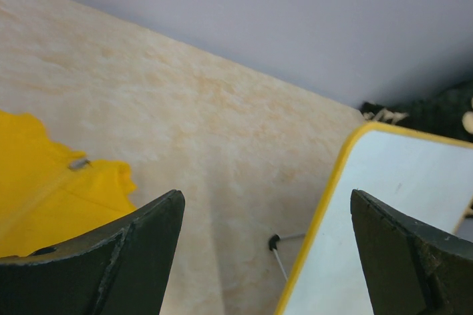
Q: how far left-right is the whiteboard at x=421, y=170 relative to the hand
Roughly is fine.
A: 155 mm to the right
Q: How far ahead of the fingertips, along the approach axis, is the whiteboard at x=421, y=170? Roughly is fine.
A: 96 mm
